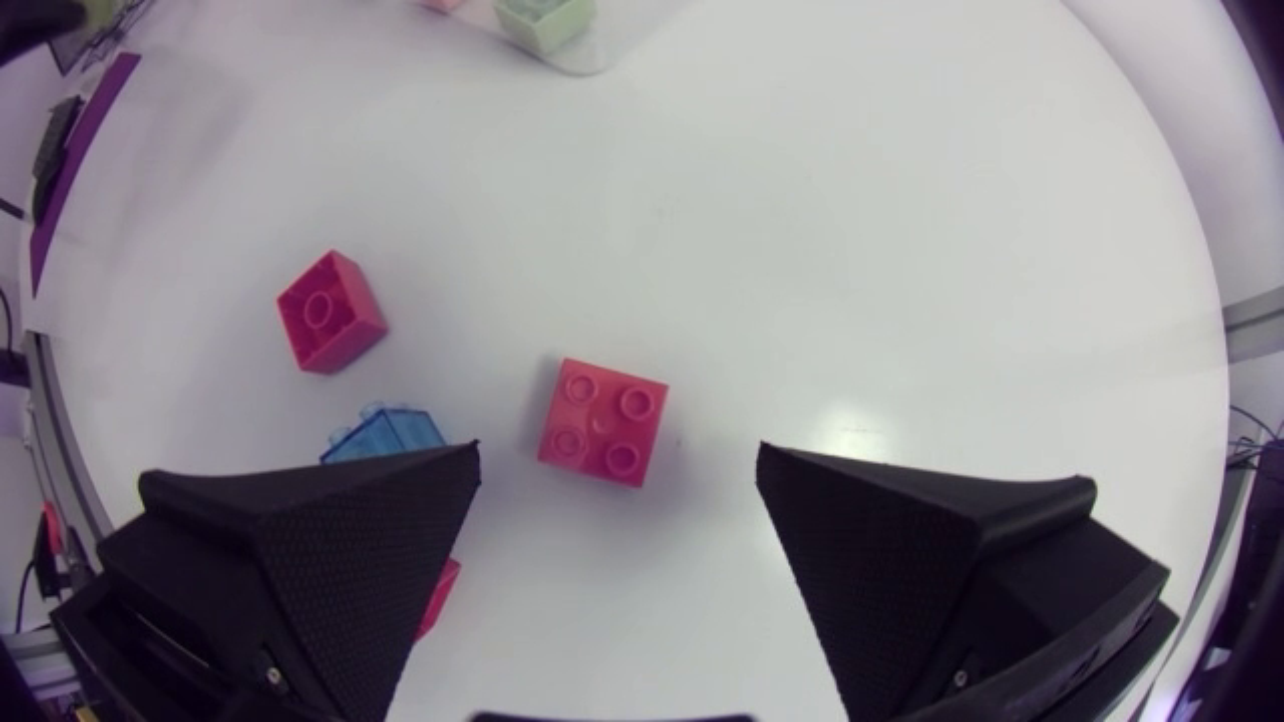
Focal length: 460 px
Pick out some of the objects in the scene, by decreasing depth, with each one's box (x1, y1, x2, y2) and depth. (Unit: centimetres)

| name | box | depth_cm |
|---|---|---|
| red toy brick | [415, 558, 461, 642] | 13.4 |
| red toy brick | [277, 251, 387, 373] | 13.4 |
| red toy brick | [538, 359, 668, 487] | 12.8 |
| blue toy brick | [321, 407, 445, 463] | 11.8 |

